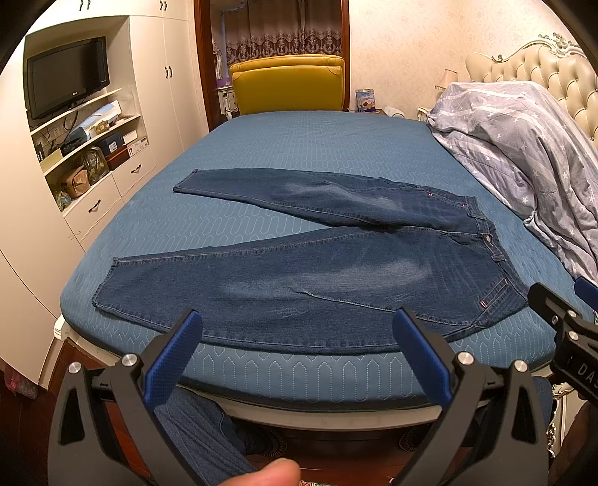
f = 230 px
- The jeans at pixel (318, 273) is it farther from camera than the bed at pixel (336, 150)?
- no
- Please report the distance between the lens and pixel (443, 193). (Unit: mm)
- Approximately 592 mm.
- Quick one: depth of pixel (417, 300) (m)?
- Estimated at 0.366 m.
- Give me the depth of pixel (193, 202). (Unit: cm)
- I'd say 64.6 cm.
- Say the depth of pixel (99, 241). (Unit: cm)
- 55.0 cm from the camera.
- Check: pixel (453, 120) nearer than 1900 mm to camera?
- yes
